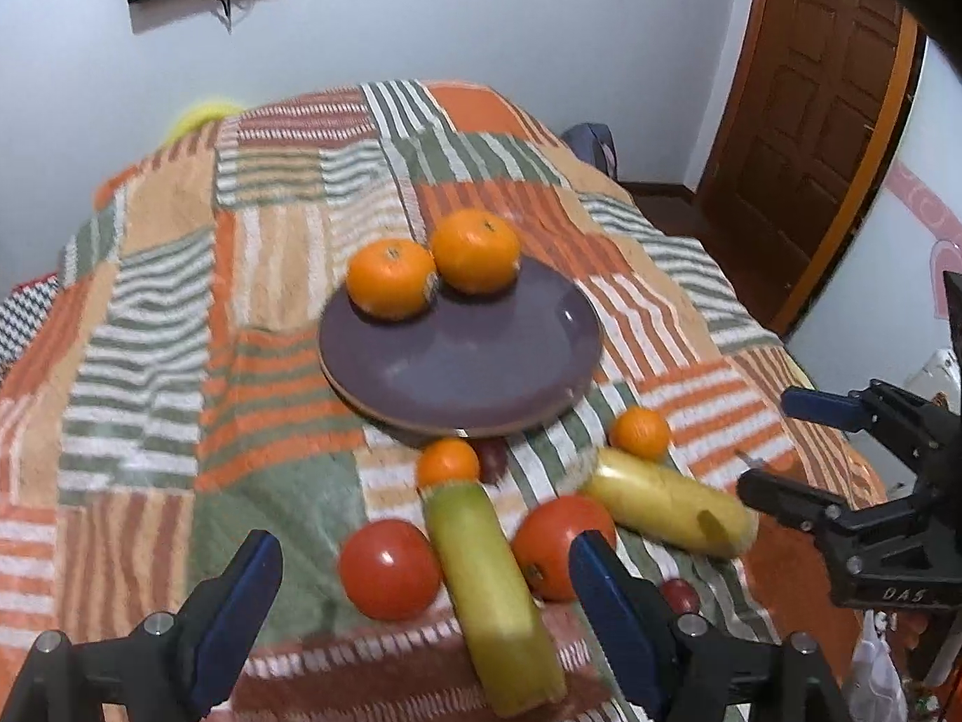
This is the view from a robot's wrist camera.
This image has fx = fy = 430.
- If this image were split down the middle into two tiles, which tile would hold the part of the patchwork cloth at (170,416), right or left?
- Left
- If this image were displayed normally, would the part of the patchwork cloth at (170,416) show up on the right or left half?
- Left
